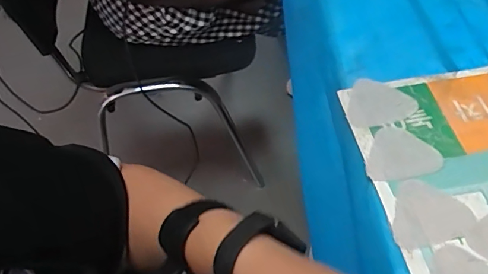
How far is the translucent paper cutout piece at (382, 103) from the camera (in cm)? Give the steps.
Edges: (348, 104), (418, 104)
Real size ≈ 6.6 cm
Size in pixels = 418 - 348 = 70 px
Focal length ≈ 450 px
Depth = focal length * real size / size in pixels = 450 * 6.6 / 70 = 42.4 cm
